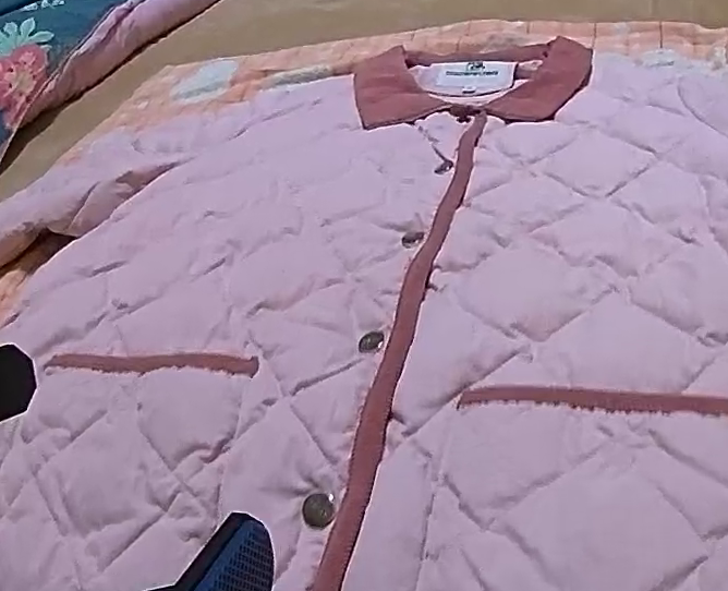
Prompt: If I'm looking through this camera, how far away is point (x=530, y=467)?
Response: 250 mm

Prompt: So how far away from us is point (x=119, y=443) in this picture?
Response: 305 mm

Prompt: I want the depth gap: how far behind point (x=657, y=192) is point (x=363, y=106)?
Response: 198 mm

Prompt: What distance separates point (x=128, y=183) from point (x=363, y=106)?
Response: 223 mm

